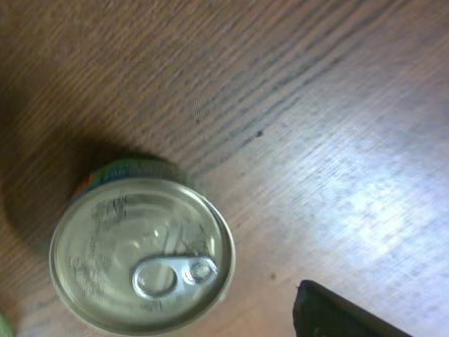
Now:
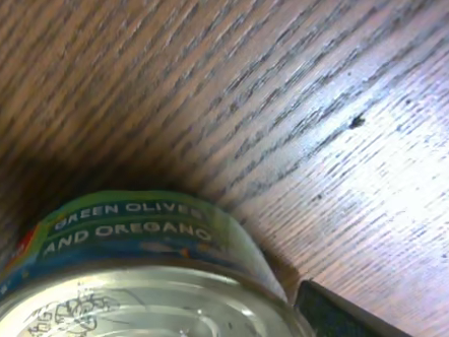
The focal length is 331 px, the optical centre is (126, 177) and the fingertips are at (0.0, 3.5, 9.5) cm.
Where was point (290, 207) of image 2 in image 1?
[227, 179]
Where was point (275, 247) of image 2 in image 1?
[219, 202]
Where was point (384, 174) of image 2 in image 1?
[276, 163]
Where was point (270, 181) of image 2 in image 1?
[216, 163]
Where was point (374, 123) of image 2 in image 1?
[269, 135]
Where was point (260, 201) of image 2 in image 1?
[211, 174]
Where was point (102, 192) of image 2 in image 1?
[128, 159]
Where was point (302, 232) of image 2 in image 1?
[234, 195]
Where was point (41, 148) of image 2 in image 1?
[97, 133]
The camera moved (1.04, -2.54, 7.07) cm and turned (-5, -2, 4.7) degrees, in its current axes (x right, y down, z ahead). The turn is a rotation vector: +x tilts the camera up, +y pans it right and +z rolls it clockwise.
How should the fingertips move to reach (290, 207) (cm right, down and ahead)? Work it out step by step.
In image 1: (227, 179)
Lens distortion: small
Without the rotation = (227, 179) rotated by (5, 2, -4.7) degrees = (239, 141)
Parallax in y = 141 - 207 = -66 px
Pixels from centre = 141 - 177 = -36 px
Depth = (focal length × move down - pixels from centre × move ahead) / parallax = (331 × (-2.54) - (-36) × 7.07) / (-66) = (-840.74 - (-254.52)) / (-66) = -586.22 / (-66) = 8.9 cm
Right of the camera = (x - centre x) × depth / focal length = (290 - 126) × 8.9 / 331 = 4.4 cm
Down from the camera = (y - centre y) × depth / focal length = (207 - 177) × 8.9 / 331 = 0.8 cm
From the fingertips = (right, down, depth) - fingertips = (4.4, 0.8, 8.9) - (0.0, 3.5, 9.5) = (4.4, -2.7, -0.6) cm
Between the fingers? no
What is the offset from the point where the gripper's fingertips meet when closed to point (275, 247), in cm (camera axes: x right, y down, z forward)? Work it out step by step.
In image 1: (219, 202)
Lens distortion: small
Without the rotation = (219, 202) rotated by (5, 2, -4.7) degrees = (232, 165)
Parallax in y = 165 - 247 = -82 px
Pixels from centre = 165 - 177 = -12 px
Depth = (focal length × move down - pixels from centre × move ahead) / parallax = (331 × (-2.54) - (-12) × 7.07) / (-82) = (-840.74 - (-84.84)) / (-82) = -755.9 / (-82) = 9.2 cm
Right of the camera = (x - centre x) × depth / focal length = (275 - 126) × 9.2 / 331 = 4.1 cm
Down from the camera = (y - centre y) × depth / focal length = (247 - 177) × 9.2 / 331 = 1.9 cm
From the fingertips = (right, down, depth) - fingertips = (4.1, 1.9, 9.2) - (0.0, 3.5, 9.5) = (4.1, -1.6, -0.3) cm
Between the fingers? maybe
